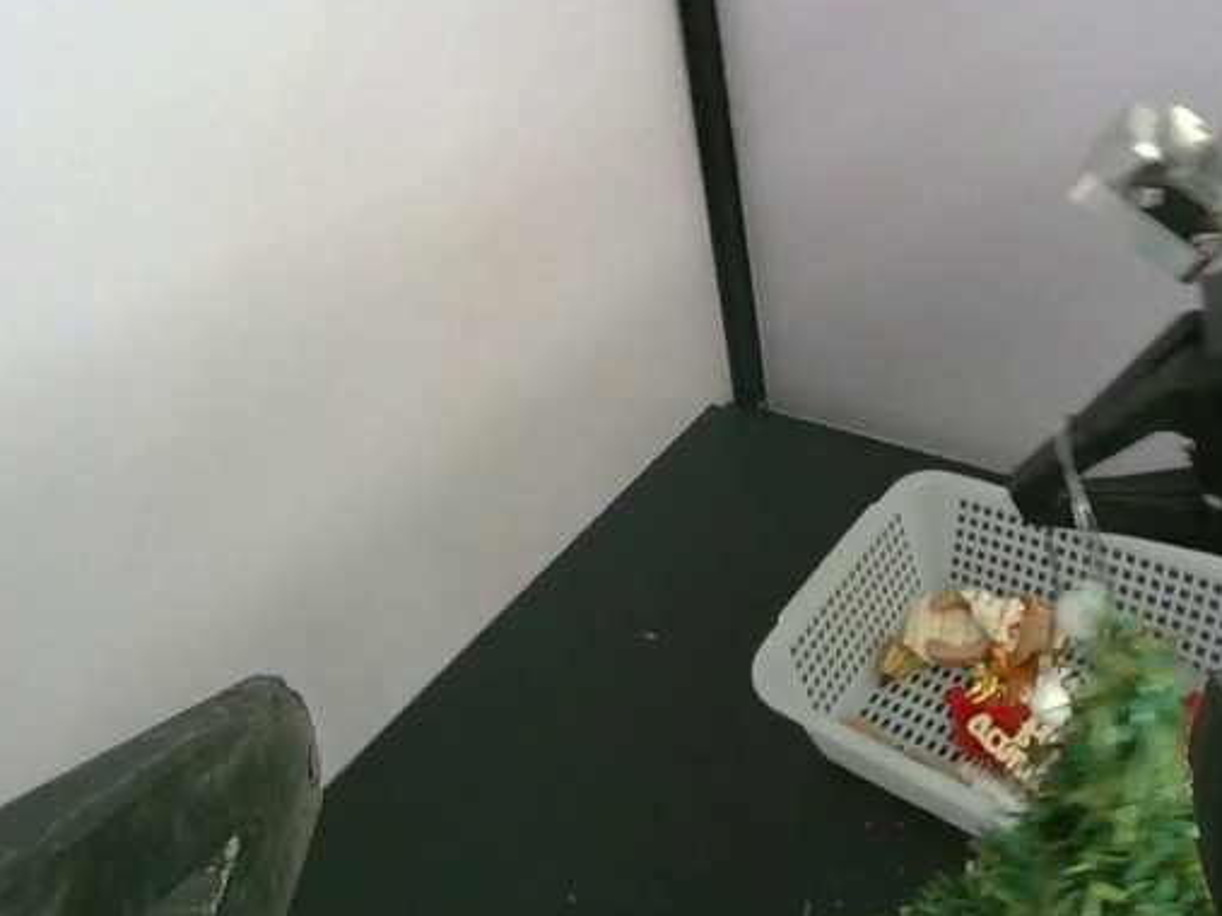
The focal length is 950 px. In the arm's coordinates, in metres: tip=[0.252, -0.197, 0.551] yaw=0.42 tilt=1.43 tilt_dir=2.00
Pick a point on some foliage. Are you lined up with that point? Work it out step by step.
Foliage: at (1090, 890)
Spot straight below the gripper: below the picture
Error right in the picture ≈ 0.053 m
Error up in the picture ≈ 0.040 m
Picture right, in the arm's axes = (cos(yaw), sin(yaw)) = (cos(0.42), sin(0.42)) = (0.913, 0.408)
Picture up, in the arm's axes = (-sin(yaw), cos(yaw)) = (-0.408, 0.913)
Move = error right × picture right + error up × picture up = 0.053 × (0.913, 0.408) + 0.040 × (-0.408, 0.913) = (0.032, 0.058) m
Target = tip + move = (0.252, -0.197) + (0.032, 0.058) = (0.284, -0.139) m
Distance to move = √(0.032² + 0.058²) = 0.066 m
Lined up (within 0.02 m)? 0.066 ≥ 0.02, so no
